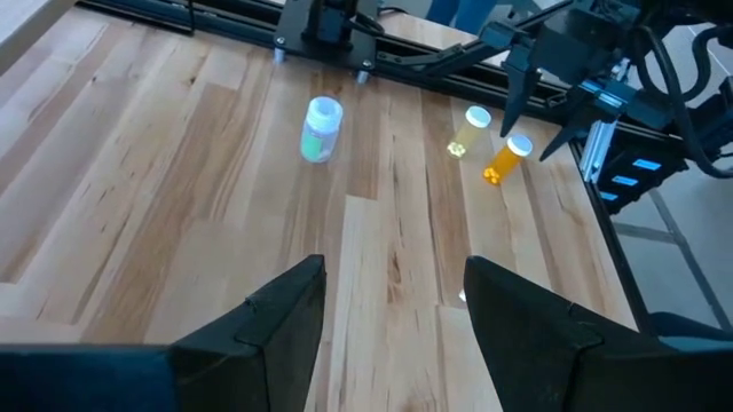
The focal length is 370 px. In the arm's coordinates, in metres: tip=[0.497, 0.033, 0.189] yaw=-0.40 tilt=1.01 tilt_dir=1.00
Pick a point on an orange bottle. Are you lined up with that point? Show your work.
Orange bottle: at (505, 159)
Where the gripper would land if lowered vertically: (314, 396)
Offset right in the picture ≈ 0.187 m
Offset up in the picture ≈ 0.240 m
Picture right, in the arm's axes = (cos(yaw), sin(yaw)) = (cos(-0.40), sin(-0.40)) = (0.921, -0.389)
Picture up, in the arm's axes = (-sin(yaw), cos(yaw)) = (0.389, 0.921)
Move = offset right × picture right + offset up × picture up = 0.187 × (0.921, -0.389) + 0.240 × (0.389, 0.921) = (0.266, 0.148) m
Target = tip + move = (0.497, 0.033) + (0.266, 0.148) = (0.763, 0.181) m
Length of the move = √(0.266² + 0.148²) = 0.304 m
Lined up (within 0.02 m)? 0.304 ≥ 0.02, so no
